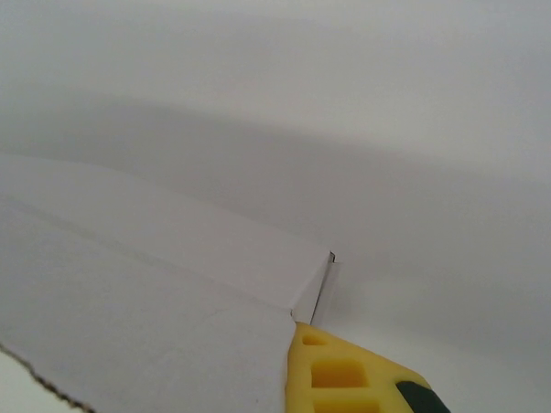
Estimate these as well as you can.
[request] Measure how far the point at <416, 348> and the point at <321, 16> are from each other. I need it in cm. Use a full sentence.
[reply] The direct distance between the point at <416, 348> and the point at <321, 16> works out to 24.0 centimetres.
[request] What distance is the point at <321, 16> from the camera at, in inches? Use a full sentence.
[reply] In this image, the depth of the point at <321, 16> is roughly 10.7 inches.
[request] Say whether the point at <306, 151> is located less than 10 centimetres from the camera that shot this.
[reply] no
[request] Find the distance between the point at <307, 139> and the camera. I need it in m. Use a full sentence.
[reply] The point at <307, 139> is at a depth of 0.236 metres.
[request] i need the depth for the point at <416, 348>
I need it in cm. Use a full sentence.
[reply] The camera sees the point at <416, 348> at a depth of 18.6 centimetres.
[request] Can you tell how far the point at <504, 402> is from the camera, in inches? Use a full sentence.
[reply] The point at <504, 402> appears at a camera distance of 6.8 inches.
